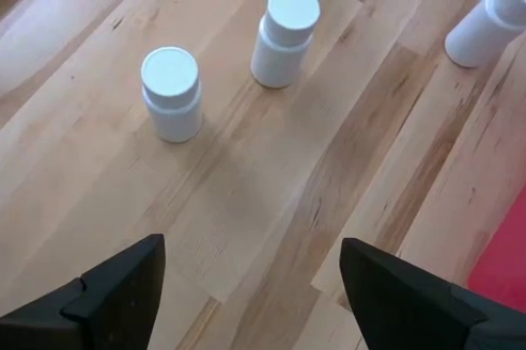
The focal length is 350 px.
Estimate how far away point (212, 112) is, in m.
0.285
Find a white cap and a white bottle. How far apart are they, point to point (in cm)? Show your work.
White cap: at (292, 17), depth ~ 22.8 cm
White bottle: at (290, 46), depth ~ 24.3 cm
Offset across the image ~ 1.3 cm
Depth offset = 24.3 - 22.8 = 1.5 cm
Distance = sqrt(offset across the image**2 + depth offset**2) = sqrt(1.3**2 + 1.5**2) = 2.0 cm
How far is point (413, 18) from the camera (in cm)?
32.0
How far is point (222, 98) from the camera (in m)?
0.289
